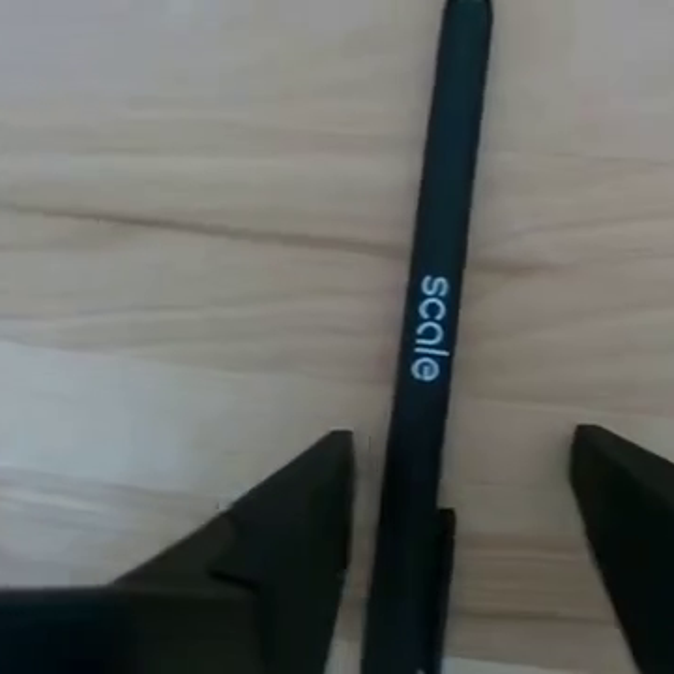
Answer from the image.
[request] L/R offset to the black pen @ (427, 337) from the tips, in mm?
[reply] 6 left
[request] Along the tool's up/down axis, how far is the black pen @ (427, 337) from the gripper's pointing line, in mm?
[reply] 24 up
